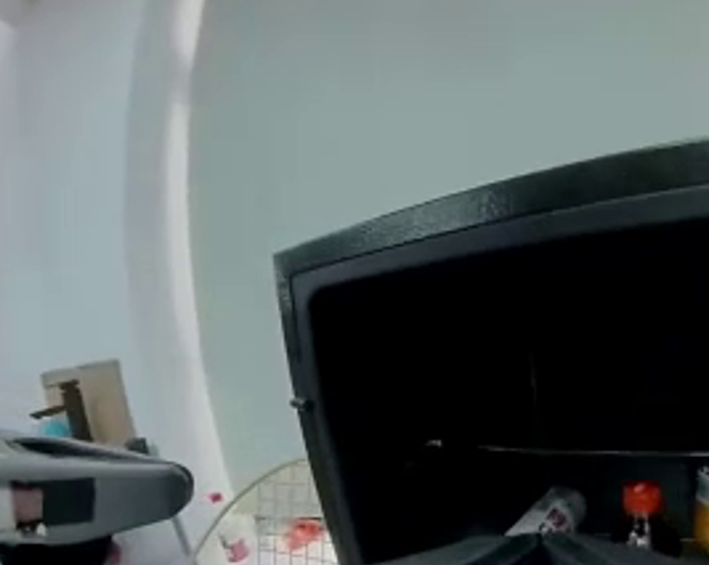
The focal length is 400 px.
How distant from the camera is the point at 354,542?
0.294 m

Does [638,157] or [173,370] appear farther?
[173,370]

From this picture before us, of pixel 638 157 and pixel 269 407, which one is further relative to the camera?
pixel 269 407

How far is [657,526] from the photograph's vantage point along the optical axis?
0.701 feet

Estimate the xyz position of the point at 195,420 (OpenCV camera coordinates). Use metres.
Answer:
(-0.478, 0.376, 1.192)

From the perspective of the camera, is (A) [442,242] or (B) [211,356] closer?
(A) [442,242]

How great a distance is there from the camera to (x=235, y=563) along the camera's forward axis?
3.490 ft

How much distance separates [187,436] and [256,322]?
0.391 metres

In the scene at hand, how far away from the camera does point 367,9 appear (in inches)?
38.43

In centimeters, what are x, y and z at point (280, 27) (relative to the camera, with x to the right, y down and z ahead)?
(-25.7, -71.2, 113.9)

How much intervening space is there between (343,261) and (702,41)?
84.7 centimetres

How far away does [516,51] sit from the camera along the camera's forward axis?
75.7 centimetres

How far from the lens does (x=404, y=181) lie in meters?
0.890

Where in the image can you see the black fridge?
(577, 338)

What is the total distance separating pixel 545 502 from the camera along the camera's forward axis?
0.421 meters

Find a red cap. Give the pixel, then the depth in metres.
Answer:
(641,502), 0.221 metres

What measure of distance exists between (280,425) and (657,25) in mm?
1293

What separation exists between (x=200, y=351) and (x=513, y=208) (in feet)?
4.022

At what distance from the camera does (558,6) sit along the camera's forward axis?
70.9 centimetres
